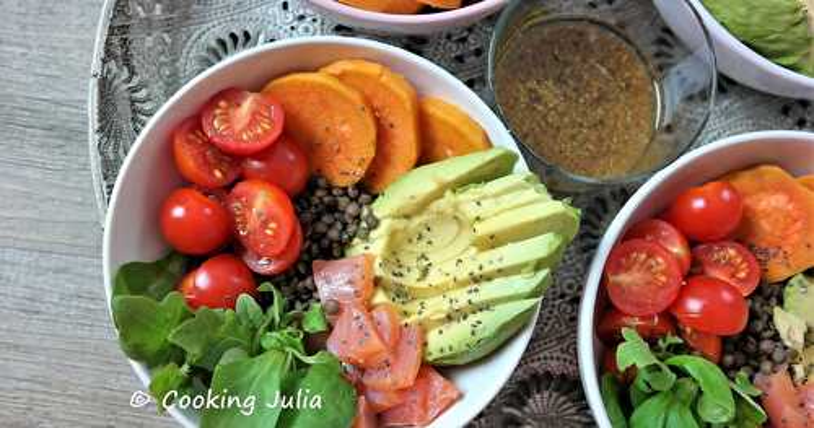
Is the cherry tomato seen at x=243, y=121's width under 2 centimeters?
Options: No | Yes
No
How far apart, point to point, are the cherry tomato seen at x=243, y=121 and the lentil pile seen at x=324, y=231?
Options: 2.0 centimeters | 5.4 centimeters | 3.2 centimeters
5.4 centimeters
